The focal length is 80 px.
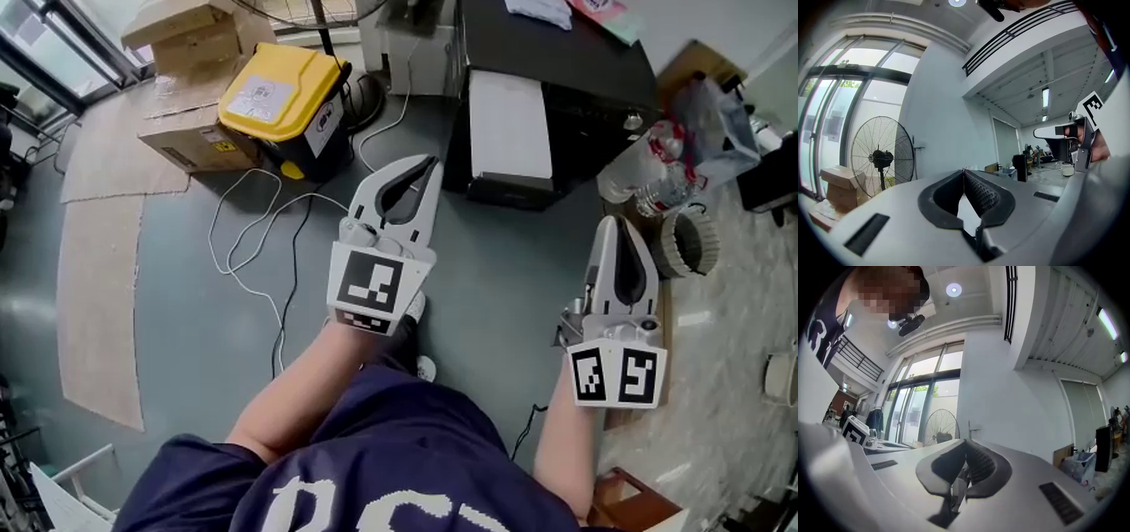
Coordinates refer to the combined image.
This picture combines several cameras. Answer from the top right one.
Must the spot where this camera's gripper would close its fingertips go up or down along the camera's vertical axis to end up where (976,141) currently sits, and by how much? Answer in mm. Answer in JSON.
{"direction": "down", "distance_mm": 194}

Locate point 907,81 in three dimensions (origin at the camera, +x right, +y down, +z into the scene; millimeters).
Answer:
(-1253, -1104, 1353)

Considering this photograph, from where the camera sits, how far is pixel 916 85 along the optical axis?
1242 mm

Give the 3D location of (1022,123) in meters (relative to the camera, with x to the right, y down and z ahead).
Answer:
(4.001, -0.470, 4.639)

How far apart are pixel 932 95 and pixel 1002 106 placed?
9.026ft

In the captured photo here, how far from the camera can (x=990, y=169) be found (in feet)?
6.203

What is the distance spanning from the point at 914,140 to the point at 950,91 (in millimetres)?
1359

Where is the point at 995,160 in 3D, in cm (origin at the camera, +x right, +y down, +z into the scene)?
(98.5, 89.7, 219.6)

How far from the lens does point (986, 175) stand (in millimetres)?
90

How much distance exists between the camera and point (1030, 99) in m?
2.375

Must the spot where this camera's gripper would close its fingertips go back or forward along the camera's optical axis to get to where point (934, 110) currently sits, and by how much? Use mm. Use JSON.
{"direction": "forward", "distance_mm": 1253}

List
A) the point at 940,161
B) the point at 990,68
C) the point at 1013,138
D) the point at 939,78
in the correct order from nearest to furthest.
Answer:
the point at 940,161 < the point at 990,68 < the point at 939,78 < the point at 1013,138

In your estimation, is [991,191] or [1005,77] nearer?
[991,191]

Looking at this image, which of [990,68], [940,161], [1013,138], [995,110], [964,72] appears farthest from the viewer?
[1013,138]

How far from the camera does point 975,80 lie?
65.32 inches

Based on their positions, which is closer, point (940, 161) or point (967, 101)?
point (940, 161)

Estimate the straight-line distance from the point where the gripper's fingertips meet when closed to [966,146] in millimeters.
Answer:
1537

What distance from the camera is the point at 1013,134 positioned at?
13.194 feet

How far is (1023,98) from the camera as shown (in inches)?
94.03

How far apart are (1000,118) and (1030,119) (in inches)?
102.32

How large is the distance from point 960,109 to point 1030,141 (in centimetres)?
505.3

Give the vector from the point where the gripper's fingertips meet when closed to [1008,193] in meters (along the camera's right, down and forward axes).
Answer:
(0.029, -0.001, -0.060)

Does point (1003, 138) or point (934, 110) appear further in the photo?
point (1003, 138)

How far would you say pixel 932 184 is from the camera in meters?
0.067

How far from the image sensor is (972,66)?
2.159 meters

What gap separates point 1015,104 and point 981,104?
61.22 inches

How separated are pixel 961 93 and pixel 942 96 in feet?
2.144
